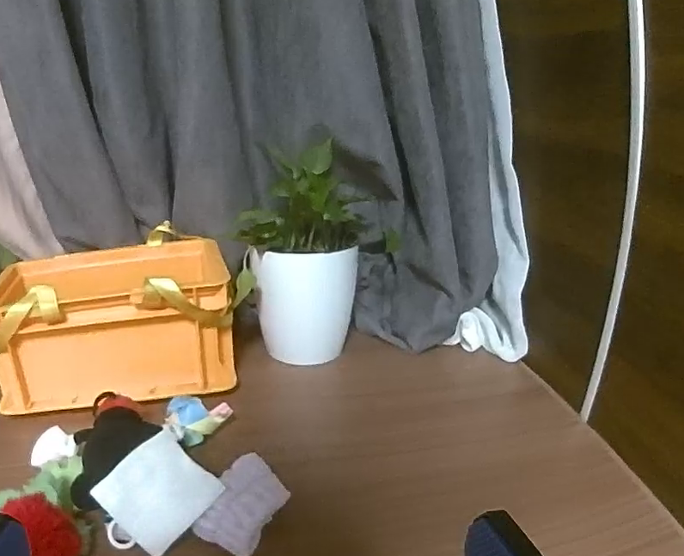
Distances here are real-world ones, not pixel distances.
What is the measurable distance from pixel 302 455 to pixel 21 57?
633 mm

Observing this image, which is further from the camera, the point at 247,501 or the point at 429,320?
the point at 429,320

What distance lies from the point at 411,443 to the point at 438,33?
483mm

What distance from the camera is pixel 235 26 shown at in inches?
26.24

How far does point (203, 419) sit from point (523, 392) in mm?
395

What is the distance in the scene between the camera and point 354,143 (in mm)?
686

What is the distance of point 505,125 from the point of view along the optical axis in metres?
0.667

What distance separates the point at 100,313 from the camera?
1.701 ft

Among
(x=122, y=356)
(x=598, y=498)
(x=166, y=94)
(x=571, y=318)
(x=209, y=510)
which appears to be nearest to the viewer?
(x=209, y=510)

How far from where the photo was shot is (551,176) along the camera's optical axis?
620mm

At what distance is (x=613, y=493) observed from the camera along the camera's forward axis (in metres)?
0.451

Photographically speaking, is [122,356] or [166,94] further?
[166,94]

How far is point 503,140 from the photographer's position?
669 millimetres

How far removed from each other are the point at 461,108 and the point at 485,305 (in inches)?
10.80

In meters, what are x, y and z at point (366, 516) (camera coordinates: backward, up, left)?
(-0.424, -0.202, -0.026)

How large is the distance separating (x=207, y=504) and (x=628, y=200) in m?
0.494

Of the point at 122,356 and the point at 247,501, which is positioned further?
the point at 122,356

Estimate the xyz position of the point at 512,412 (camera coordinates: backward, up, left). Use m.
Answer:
(-0.590, -0.150, -0.205)

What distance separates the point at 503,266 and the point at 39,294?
22.63 inches

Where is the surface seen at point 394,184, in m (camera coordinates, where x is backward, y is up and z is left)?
(-0.708, 0.127, -0.073)

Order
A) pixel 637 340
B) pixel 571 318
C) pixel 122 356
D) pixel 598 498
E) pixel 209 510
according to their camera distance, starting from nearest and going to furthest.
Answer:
1. pixel 209 510
2. pixel 598 498
3. pixel 637 340
4. pixel 122 356
5. pixel 571 318

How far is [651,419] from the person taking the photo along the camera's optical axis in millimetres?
463

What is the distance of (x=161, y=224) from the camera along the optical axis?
2.246 ft
